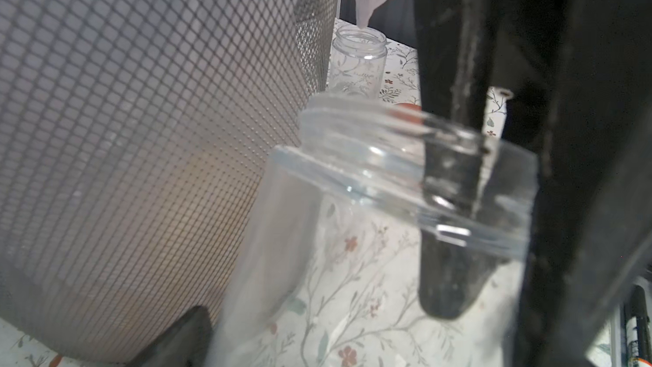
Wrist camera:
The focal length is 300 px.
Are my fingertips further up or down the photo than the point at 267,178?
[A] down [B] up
A
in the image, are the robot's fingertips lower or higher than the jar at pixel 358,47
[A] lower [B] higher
A
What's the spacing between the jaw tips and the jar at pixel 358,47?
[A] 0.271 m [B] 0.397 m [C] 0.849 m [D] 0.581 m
B
